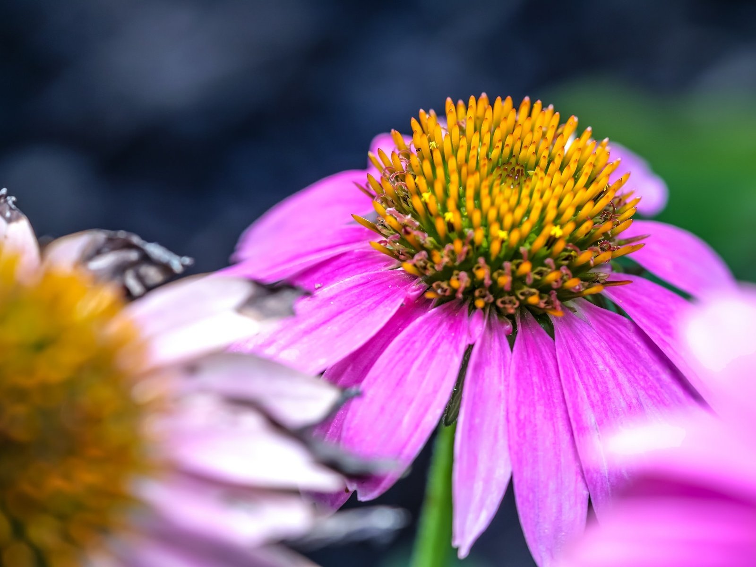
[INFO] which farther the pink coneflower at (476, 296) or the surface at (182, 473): pink coneflower at (476, 296)
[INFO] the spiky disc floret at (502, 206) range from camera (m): 0.15
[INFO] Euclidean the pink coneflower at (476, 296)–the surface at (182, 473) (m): 0.05
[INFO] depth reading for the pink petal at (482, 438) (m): 0.13
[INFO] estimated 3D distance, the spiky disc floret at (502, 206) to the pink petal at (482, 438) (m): 0.03
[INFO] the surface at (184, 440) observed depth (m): 0.11
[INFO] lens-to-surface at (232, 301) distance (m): 0.11
